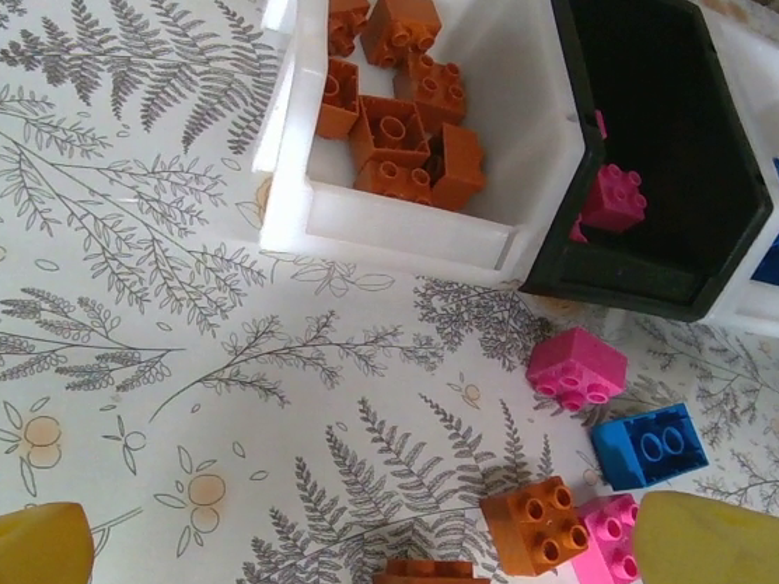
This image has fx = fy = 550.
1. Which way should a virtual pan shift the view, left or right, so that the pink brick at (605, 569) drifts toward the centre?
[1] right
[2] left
1
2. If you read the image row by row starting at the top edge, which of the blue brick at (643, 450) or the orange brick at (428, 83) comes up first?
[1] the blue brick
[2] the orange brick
2
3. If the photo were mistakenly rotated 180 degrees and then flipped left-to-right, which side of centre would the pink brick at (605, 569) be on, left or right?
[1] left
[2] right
2
